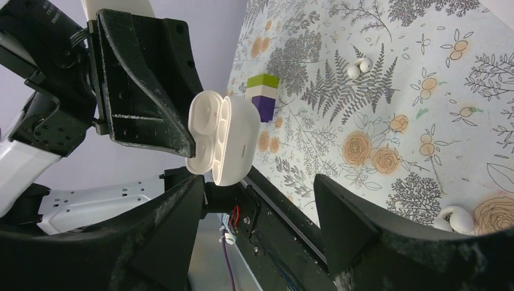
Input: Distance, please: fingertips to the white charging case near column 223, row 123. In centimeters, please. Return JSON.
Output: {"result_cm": 4.9}
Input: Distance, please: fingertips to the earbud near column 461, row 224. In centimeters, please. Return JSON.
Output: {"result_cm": 16.8}
